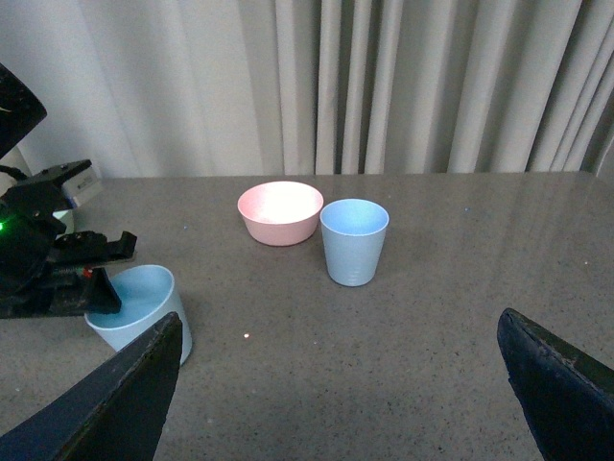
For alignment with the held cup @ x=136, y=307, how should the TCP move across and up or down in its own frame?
left by 17.0 cm / down by 16.9 cm
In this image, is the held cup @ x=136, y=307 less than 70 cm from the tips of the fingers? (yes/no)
yes
